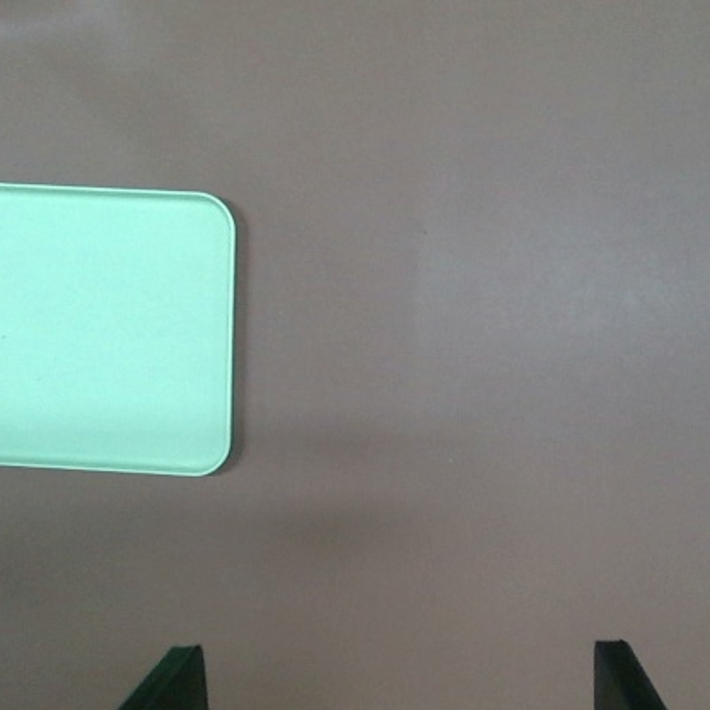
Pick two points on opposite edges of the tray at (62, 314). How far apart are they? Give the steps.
Actual span: about 26.7 cm
Edges: (54, 467), (68, 189)
Span in the image = sqrt((68 - 54)^2 + (467 - 189)^2) = 278 px
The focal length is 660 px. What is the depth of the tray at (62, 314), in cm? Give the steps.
Distance from the camera = focal length * actual span / span in the image = 660 * 26.7 / 278 = 63.4 cm
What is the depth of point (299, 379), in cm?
63.2
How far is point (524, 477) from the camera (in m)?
0.637
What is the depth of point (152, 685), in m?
0.129
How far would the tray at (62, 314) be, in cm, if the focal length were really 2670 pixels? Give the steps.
Distance from the camera = focal length * actual span / span in the image = 2670 * 26.7 / 278 = 256.4 cm
